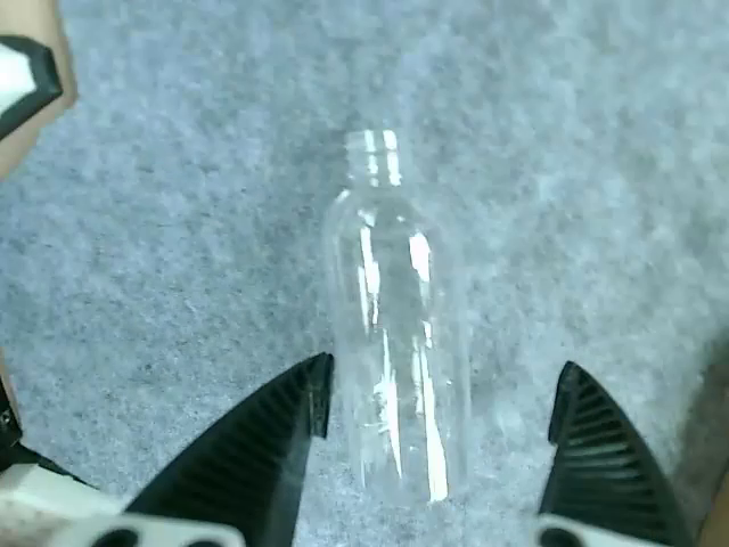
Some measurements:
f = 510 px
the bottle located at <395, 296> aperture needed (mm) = 47
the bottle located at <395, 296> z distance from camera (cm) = 18.1
